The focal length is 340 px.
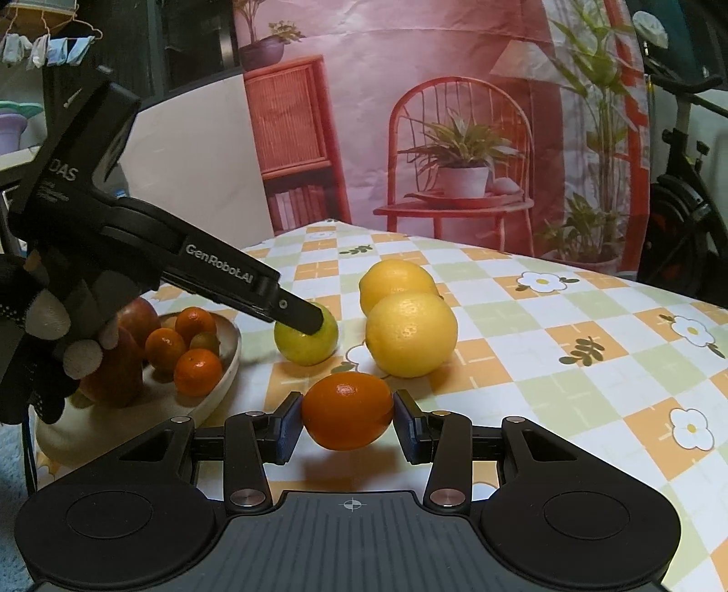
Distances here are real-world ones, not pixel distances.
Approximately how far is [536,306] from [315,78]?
738 mm

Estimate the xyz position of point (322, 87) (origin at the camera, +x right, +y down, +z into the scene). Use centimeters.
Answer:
(-6.5, -56.1, 68.4)

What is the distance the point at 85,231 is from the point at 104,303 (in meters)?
0.042

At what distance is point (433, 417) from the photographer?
102 mm

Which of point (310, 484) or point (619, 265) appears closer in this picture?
point (310, 484)

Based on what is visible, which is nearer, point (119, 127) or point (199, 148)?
point (119, 127)

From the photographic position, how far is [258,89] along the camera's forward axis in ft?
2.238

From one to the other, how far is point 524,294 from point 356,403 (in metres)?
0.246

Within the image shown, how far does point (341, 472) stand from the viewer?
0.533 ft

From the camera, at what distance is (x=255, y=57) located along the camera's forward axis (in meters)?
0.637

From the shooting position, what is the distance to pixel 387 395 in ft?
0.441

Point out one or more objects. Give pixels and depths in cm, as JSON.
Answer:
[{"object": "worktop", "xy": [569, 346], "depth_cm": 21.8}]

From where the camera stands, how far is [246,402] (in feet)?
0.724

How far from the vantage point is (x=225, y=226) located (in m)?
1.168

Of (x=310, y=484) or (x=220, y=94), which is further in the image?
(x=220, y=94)

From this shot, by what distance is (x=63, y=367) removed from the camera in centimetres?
12.8

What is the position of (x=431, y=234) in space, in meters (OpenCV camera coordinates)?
(0.222, -0.226, 0.879)

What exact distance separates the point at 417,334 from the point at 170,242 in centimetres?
13.9
